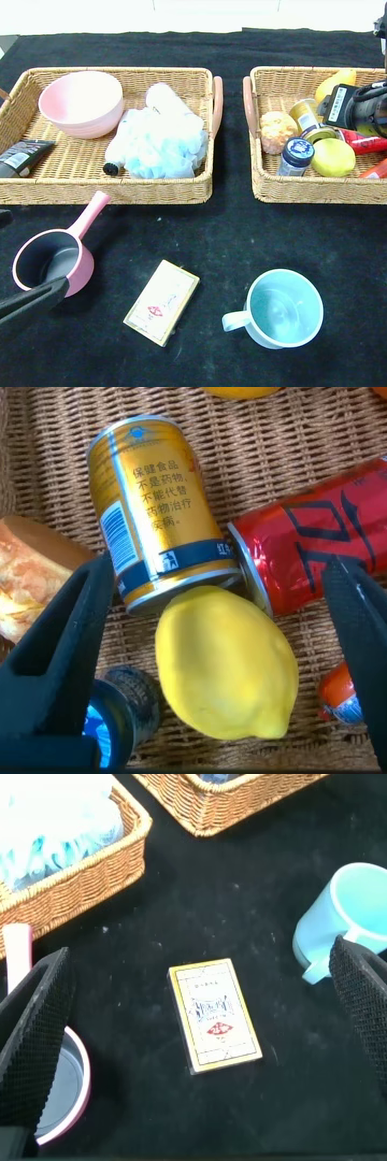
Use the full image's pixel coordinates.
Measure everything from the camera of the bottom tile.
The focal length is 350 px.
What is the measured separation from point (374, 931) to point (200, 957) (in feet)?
0.55

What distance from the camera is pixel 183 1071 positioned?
11.79 inches

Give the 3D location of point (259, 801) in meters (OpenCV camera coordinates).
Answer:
(0.085, -0.215, 0.452)

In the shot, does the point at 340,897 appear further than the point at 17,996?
Yes

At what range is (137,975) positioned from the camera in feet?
1.09

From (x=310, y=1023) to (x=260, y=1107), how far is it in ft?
0.32

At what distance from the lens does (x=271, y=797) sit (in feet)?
1.53

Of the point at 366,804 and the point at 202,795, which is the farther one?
the point at 366,804

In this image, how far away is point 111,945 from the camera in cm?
34.2

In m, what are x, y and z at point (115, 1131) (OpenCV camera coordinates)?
(-0.061, 0.128, 0.268)

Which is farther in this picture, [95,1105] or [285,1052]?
[285,1052]

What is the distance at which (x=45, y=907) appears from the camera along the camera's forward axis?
303 millimetres

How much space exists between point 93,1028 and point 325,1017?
22.3 cm

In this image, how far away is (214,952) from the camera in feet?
1.18

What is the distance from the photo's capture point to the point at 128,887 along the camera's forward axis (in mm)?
377

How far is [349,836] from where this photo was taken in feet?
1.57

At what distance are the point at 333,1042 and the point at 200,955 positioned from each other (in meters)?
0.15
